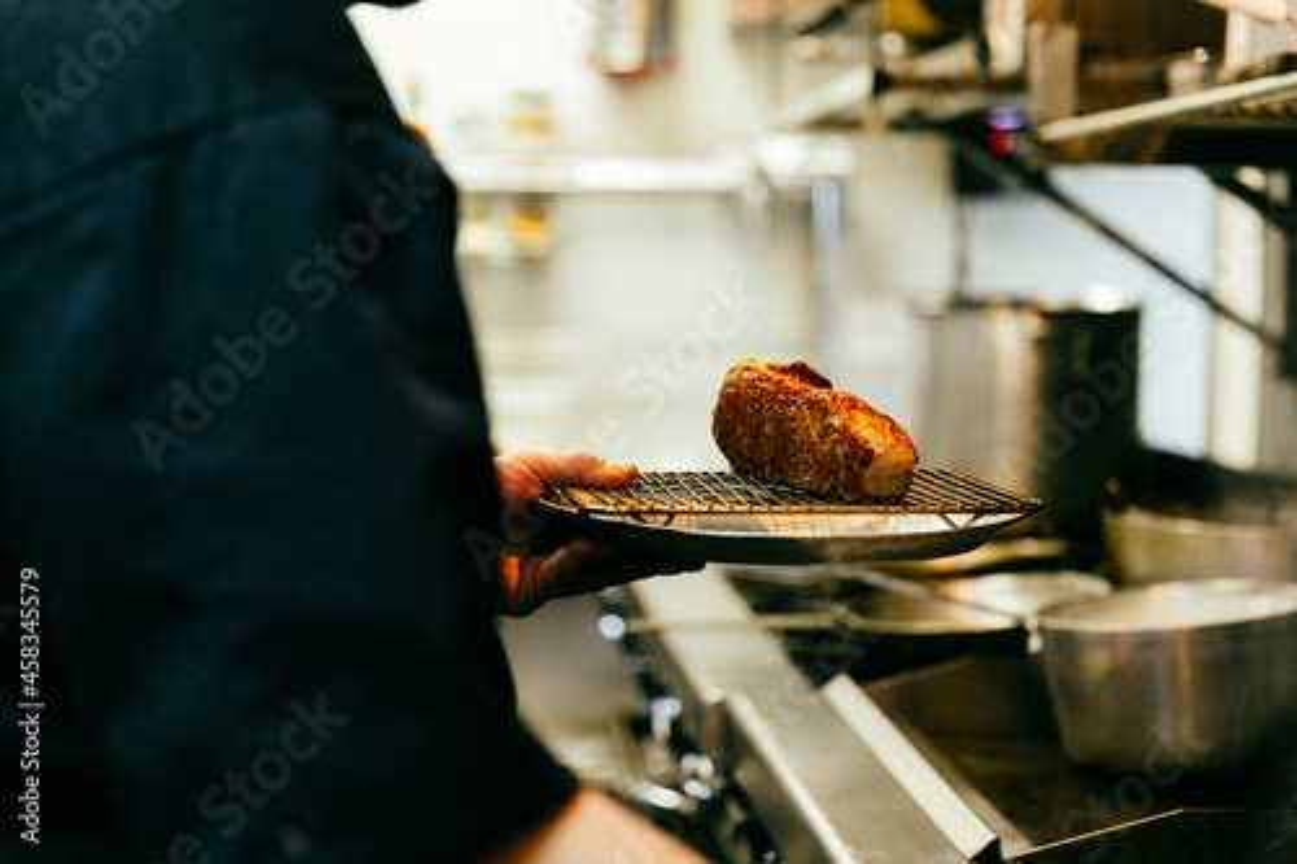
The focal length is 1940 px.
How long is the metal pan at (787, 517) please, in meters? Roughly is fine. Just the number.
0.3
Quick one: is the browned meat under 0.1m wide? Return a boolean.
True
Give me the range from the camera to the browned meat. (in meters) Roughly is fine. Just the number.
1.3
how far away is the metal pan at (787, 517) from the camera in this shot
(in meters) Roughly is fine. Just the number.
1.2
